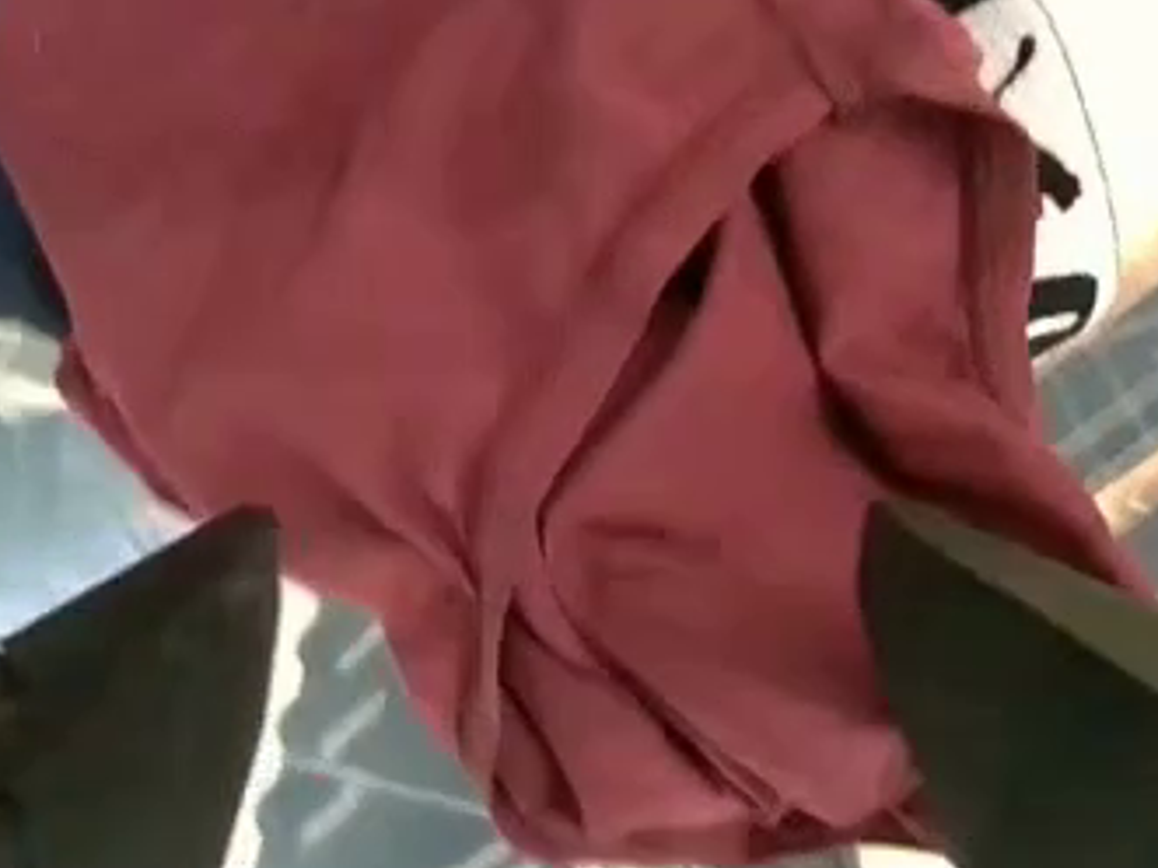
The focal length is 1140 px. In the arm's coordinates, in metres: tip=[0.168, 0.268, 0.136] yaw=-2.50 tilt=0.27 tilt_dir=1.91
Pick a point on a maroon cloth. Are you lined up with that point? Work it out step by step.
Maroon cloth: at (498, 271)
Spot straight below the gripper: (605, 457)
Gap right in the picture ≈ -0.013 m
Gap up in the picture ≈ 0.013 m
Picture right, in the arm's axes = (cos(yaw), sin(yaw)) = (cos(-2.50), sin(-2.50)) = (-0.801, -0.598)
Picture up, in the arm's axes = (-sin(yaw), cos(yaw)) = (0.598, -0.801)
Move = gap right × picture right + gap up × picture up = -0.013 × (-0.801, -0.598) + 0.013 × (0.598, -0.801) = (0.018, -0.003) m
Goal = tip + move = (0.168, 0.268) + (0.018, -0.003) = (0.186, 0.265) m
Distance to move = √(0.018² + (-0.003)²) = 0.018 m
Lined up (within 0.02 m)? 0.018 < 0.02, so yes
